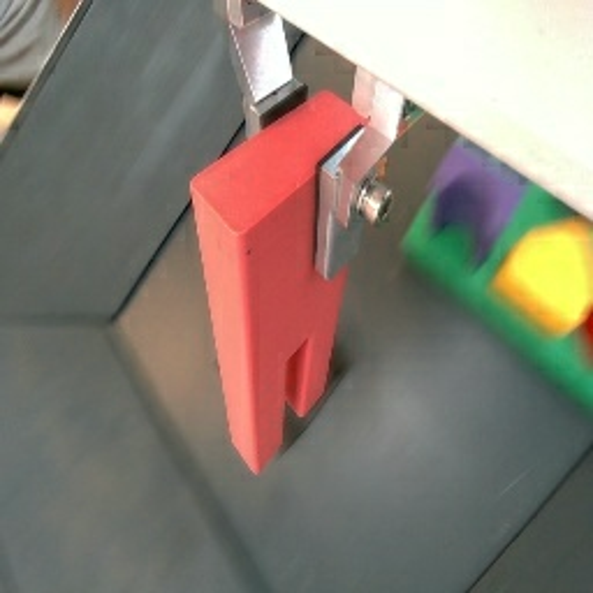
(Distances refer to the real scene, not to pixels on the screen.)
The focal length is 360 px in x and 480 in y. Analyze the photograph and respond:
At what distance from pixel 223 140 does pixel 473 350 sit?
38.3 centimetres

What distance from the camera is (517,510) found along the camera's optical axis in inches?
14.54

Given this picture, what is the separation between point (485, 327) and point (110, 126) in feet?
1.640

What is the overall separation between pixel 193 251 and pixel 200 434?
0.194 m

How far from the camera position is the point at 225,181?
0.115 m

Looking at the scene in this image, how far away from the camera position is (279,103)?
12.9 cm

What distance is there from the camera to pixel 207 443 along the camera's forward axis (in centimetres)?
48.6

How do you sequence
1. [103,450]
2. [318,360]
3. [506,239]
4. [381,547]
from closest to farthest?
[318,360], [506,239], [381,547], [103,450]

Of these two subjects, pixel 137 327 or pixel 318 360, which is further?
pixel 137 327

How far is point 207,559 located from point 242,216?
42.5 cm

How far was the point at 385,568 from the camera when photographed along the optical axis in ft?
1.322

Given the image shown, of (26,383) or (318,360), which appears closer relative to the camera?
(318,360)

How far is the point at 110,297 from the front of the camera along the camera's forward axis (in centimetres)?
53.9

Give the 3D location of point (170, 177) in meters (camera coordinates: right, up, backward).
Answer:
(-0.169, 0.127, -0.509)

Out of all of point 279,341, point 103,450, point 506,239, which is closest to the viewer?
point 279,341

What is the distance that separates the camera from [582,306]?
0.286m

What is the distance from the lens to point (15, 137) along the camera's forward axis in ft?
1.494

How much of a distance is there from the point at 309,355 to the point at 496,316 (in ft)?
0.856

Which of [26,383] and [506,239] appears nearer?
[506,239]

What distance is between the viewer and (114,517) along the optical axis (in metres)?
0.431

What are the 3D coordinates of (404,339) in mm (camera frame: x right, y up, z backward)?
(134, -37, -421)

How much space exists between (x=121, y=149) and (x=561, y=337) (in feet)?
1.750

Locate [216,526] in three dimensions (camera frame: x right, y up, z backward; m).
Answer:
(-0.092, -0.218, -0.454)
